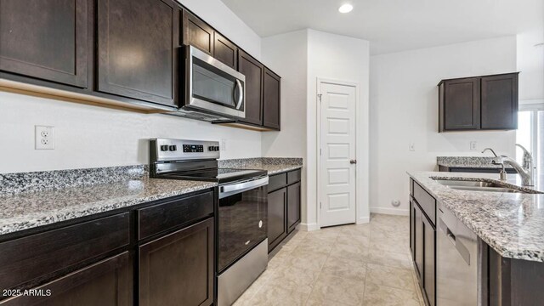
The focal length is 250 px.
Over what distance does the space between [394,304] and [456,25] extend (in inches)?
137

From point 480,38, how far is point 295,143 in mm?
3131

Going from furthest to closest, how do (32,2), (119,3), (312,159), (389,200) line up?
(389,200) → (312,159) → (119,3) → (32,2)

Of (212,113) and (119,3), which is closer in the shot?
(119,3)

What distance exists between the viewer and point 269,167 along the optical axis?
302 centimetres

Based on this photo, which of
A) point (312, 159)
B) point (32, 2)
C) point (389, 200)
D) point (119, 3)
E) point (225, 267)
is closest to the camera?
point (32, 2)

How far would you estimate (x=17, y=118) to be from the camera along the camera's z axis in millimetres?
1185

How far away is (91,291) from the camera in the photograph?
3.07ft

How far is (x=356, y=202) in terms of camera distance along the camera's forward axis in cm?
360

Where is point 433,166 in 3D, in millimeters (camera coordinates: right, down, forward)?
(2528, 206, 3941)

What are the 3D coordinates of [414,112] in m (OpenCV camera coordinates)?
(2.28, -0.65, 4.04)

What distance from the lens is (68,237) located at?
857mm

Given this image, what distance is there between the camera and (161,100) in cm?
161

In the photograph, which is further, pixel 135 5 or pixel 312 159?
pixel 312 159

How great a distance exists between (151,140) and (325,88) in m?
2.38

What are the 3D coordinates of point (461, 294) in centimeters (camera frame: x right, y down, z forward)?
(70, 52, 93)

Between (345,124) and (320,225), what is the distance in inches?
56.2

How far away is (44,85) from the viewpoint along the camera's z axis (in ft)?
3.48

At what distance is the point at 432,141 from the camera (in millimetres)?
3939

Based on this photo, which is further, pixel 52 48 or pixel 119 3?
pixel 119 3

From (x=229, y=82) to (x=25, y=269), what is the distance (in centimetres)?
178

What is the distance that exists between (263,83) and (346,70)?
4.44 feet

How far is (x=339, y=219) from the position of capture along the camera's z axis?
349 centimetres
